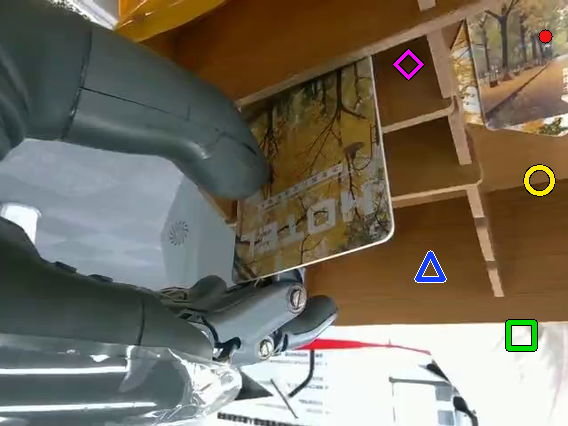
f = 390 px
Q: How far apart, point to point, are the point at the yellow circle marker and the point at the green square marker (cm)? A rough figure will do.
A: My estimate is 48 cm.
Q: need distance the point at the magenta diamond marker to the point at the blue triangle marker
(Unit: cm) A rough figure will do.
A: About 11 cm, straight-line.
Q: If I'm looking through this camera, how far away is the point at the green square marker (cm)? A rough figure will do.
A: Around 57 cm.
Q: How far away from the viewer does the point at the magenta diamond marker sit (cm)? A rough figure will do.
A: About 13 cm from the camera.
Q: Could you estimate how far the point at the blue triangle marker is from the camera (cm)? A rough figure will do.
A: Roughly 20 cm.
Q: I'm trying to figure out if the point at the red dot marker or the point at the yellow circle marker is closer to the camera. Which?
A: The point at the red dot marker.
